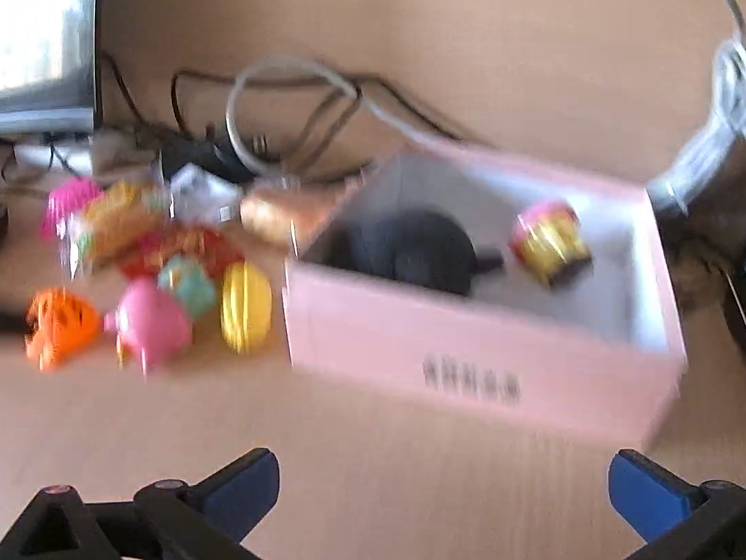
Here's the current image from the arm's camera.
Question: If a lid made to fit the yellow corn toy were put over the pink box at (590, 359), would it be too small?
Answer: yes

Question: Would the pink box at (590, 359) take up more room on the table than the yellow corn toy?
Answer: yes

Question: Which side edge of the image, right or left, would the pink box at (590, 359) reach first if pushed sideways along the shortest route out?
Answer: right

